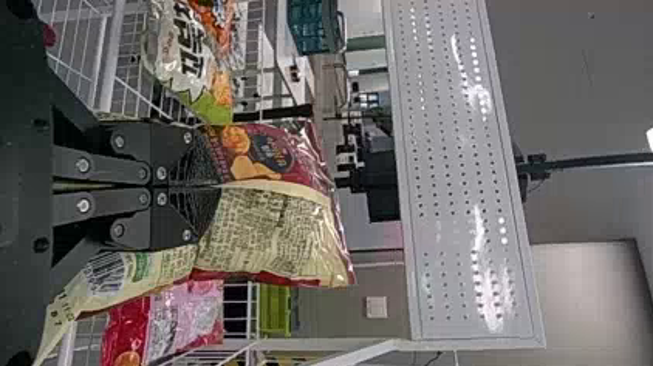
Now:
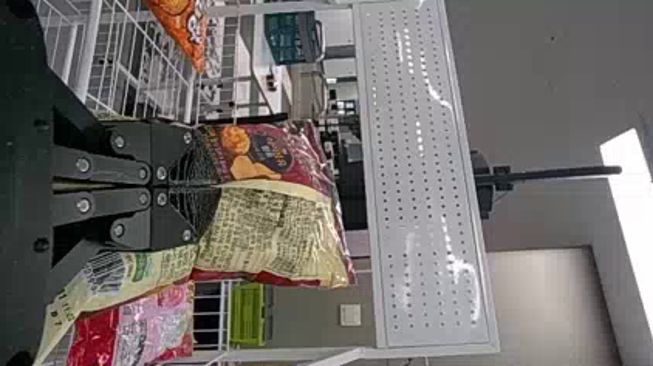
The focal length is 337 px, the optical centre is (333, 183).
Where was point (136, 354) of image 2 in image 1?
[168, 340]
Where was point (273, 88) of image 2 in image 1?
[296, 79]
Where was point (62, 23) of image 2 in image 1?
[92, 15]
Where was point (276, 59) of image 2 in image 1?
[299, 49]
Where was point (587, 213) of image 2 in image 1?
[631, 204]
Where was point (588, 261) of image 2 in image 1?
[633, 255]
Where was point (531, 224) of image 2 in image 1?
[567, 215]
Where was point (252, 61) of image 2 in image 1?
[276, 51]
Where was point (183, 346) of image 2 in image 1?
[214, 333]
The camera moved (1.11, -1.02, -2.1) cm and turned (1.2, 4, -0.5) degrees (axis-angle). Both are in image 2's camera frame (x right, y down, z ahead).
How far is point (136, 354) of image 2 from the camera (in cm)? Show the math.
Match in image 1: (168, 340)
Lens distortion: small
Corrected for the turn = (168, 340) rotated by (-1.2, -4, 0.5) degrees = (134, 353)
Shift in x = 134 - 136 = -2 px, too small to triangulate
Estimated depth ≈ 37.2 cm
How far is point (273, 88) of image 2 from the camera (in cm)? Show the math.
Match in image 1: (296, 79)
Lens distortion: small
Corrected for the turn = (296, 79) rotated by (-1.2, -4, 0.5) degrees = (273, 85)
Shift in y = 85 - 88 = -3 px, too small to triangulate
Estimated depth ≈ 192.5 cm
